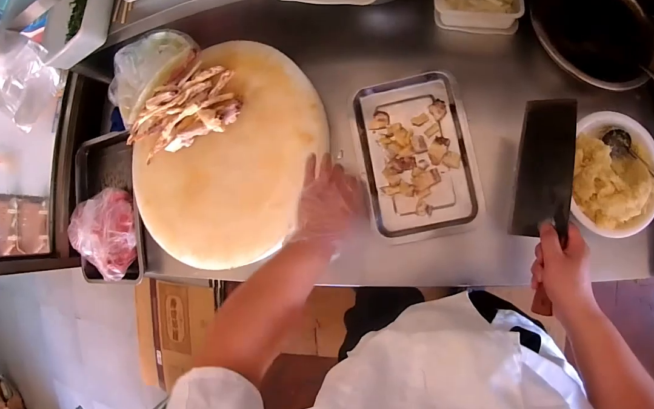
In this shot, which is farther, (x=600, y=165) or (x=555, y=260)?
(x=600, y=165)

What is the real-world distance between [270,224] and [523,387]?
50.9 centimetres

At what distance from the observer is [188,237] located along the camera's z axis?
0.754 m

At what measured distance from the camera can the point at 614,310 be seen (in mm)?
1233

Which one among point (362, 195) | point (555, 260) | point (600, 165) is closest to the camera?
point (555, 260)

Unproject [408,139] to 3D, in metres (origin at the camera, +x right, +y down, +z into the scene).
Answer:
(0.147, -0.120, 0.662)

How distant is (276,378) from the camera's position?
1.767m

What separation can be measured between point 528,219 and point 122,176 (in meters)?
0.946

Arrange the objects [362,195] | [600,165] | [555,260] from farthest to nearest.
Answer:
[362,195]
[600,165]
[555,260]

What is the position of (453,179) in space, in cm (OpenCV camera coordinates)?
(22.9, -4.6, 65.0)

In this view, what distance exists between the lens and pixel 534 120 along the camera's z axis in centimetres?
49.0

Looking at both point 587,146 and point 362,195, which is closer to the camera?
point 587,146

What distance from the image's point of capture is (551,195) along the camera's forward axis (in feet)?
1.495

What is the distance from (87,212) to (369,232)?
0.703 m

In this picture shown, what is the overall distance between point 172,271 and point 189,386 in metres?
0.607

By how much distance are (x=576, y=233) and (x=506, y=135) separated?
326mm

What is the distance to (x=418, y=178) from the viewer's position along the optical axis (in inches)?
25.70

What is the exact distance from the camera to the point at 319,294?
1591mm

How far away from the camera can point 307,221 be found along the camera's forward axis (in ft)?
1.875

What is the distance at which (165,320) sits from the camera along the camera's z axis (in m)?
1.827

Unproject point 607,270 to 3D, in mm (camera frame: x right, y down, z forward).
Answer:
(570, 134, 596)

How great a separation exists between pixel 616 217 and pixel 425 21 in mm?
552
